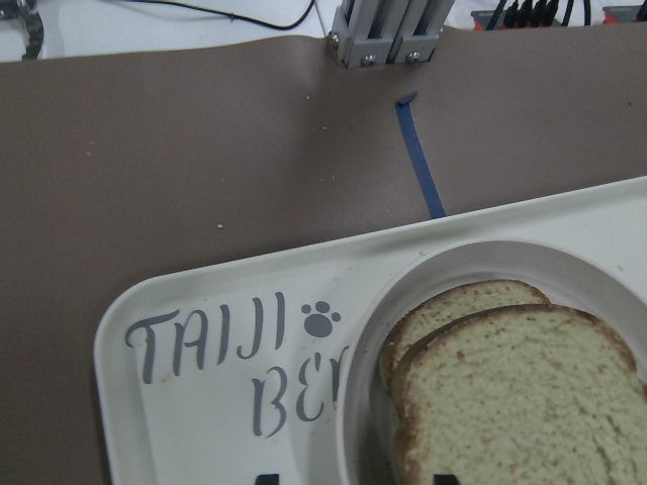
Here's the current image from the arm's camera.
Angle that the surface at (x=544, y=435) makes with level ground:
5°
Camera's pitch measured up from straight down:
25°
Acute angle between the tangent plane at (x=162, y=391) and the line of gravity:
89°
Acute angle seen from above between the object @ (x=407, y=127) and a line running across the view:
81°
